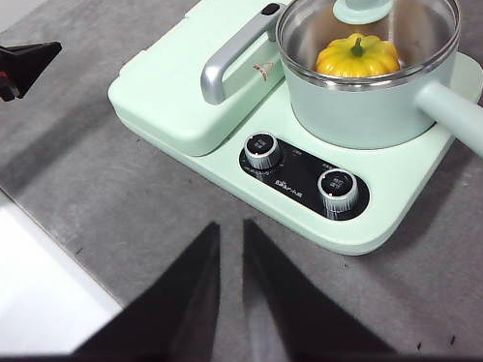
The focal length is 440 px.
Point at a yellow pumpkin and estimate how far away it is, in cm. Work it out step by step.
Position in the image: (358, 55)
Edge pixels: (318, 55), (397, 55)
Size in pixels = 397 - 318 = 79 px
True size ≈ 7.3 cm
Distance = focal length × true size / size in pixels = 440 × 7.3 / 79 = 40.7 cm
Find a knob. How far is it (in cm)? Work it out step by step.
Position in the image: (261, 147)
Edge pixels: (256, 132), (268, 167)
Size in pixels = √((268 - 256)² + (167 - 132)²) = 37 px
True size ≈ 3.7 cm
Distance = focal length × true size / size in pixels = 440 × 3.7 / 37 = 44.0 cm
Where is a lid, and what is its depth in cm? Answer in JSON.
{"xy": [403, 7], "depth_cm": 40.6}
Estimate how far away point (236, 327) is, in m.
0.389
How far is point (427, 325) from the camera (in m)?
0.352
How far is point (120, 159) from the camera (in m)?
0.561
